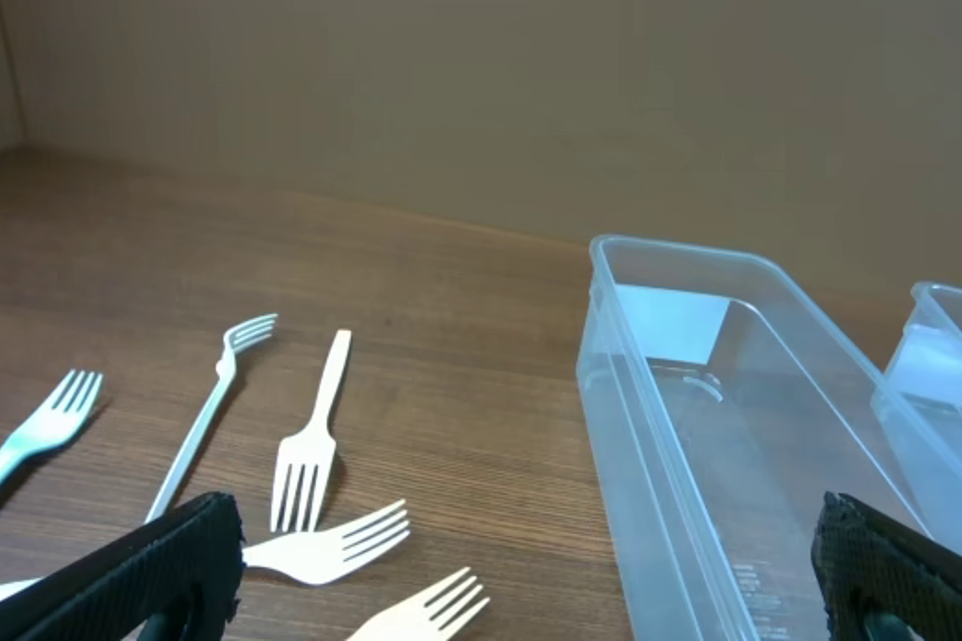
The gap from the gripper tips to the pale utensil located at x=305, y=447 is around 25.5 cm.
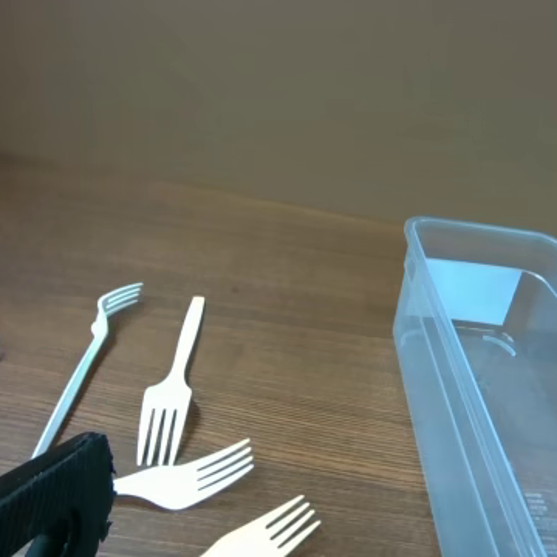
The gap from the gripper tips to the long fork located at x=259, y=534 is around 19.0 cm.
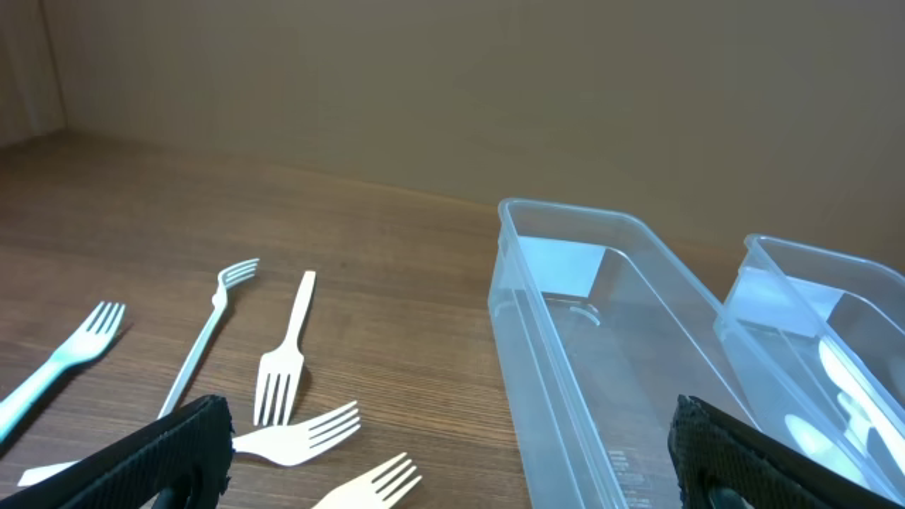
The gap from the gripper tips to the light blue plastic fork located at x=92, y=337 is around 32.6 cm.
